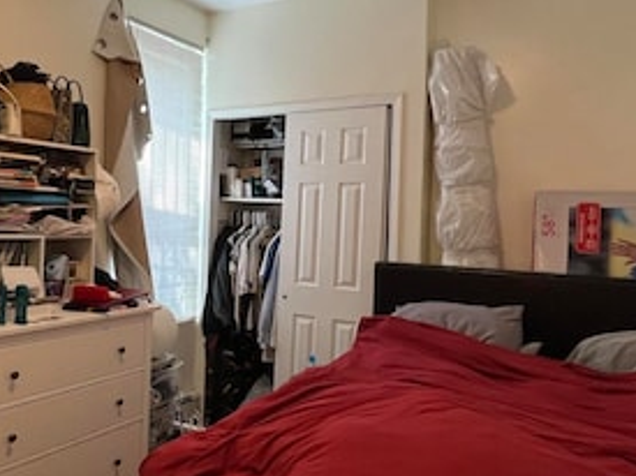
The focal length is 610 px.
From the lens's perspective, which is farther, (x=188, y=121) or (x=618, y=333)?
(x=188, y=121)

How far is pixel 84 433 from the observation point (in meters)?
2.38

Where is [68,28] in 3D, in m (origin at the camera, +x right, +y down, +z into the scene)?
(-1.26, -1.05, 2.86)

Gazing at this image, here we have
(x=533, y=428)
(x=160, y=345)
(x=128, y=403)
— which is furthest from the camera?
(x=160, y=345)

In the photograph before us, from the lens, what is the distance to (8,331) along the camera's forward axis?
200cm

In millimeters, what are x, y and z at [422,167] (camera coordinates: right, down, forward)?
(498, -373, 3370)

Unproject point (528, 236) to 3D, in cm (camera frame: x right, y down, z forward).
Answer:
(100, -1, 335)

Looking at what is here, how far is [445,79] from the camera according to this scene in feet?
10.8

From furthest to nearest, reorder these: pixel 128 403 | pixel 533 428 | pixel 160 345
pixel 160 345 > pixel 128 403 > pixel 533 428

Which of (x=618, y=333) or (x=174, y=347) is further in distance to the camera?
(x=174, y=347)

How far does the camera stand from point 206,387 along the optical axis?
12.8 ft

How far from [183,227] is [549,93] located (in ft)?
6.98

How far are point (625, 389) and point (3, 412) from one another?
2.09m

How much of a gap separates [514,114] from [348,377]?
6.24 ft

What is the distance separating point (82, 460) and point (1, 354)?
638 mm

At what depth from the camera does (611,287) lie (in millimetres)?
2978

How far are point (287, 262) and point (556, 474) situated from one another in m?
2.45

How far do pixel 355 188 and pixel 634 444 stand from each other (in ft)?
6.72

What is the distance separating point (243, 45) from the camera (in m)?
3.78

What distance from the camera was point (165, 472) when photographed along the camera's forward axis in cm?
144

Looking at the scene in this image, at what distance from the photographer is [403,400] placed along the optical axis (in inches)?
70.7

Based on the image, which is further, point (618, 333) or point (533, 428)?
point (618, 333)

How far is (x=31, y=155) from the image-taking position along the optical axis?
2.45 m
